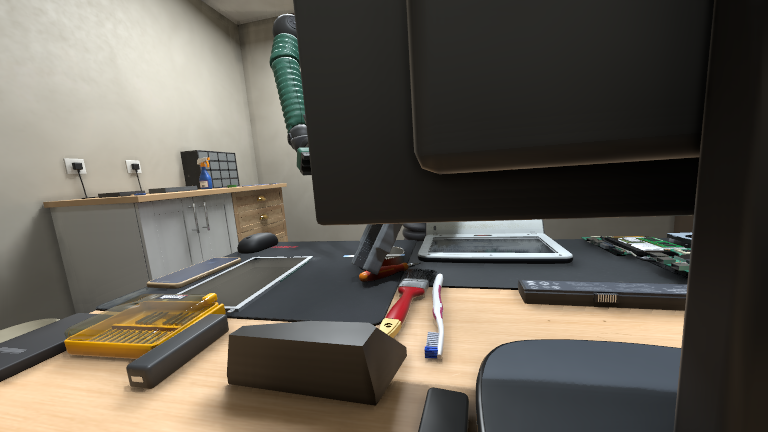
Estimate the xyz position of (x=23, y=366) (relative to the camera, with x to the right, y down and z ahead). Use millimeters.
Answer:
(-365, 152, 285)

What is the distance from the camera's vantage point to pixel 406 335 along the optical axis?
0.990 ft

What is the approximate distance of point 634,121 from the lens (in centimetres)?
12.8

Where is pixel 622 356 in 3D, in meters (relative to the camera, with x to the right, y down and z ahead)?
(0.195, 0.115, 0.230)

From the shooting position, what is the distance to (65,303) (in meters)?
1.503

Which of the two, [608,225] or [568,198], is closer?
[568,198]

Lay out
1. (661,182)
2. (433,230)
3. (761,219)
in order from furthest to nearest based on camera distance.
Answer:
(433,230) → (661,182) → (761,219)

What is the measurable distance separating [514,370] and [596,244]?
1.463 feet

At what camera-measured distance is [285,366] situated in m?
0.227

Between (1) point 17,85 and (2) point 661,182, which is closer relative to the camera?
(2) point 661,182

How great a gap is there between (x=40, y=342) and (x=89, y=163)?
6.258 ft

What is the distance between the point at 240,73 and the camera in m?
2.853

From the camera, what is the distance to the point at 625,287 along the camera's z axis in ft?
1.102

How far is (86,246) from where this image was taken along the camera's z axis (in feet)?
4.732

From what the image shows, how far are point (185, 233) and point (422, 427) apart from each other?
1.795 meters

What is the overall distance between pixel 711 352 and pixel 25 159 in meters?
2.297

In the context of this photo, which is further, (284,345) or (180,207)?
(180,207)

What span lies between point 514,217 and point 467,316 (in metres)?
0.185

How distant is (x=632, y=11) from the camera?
12.2 cm

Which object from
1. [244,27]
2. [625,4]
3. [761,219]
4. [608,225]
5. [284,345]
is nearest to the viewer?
[761,219]

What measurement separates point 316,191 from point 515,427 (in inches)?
8.11

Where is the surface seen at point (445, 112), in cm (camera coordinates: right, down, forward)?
(3.2, -5.4, 14.6)

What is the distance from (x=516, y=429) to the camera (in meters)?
0.175
